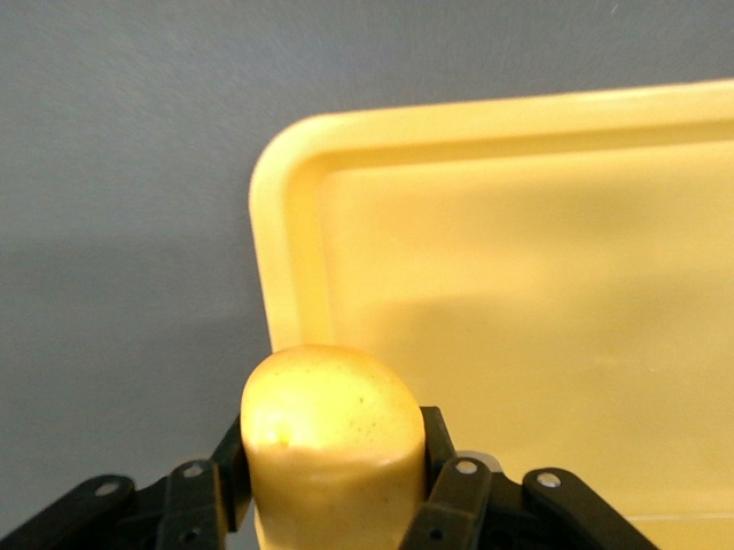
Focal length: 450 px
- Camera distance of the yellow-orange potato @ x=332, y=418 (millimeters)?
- Its depth is about 118 mm.
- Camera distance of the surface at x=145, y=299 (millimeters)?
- Its depth is about 236 mm.
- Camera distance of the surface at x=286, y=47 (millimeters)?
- Its depth is about 196 mm.
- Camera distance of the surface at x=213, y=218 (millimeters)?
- Its depth is about 221 mm.
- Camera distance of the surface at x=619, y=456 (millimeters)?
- Its depth is about 250 mm.
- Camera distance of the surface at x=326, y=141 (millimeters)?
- Its depth is about 179 mm.
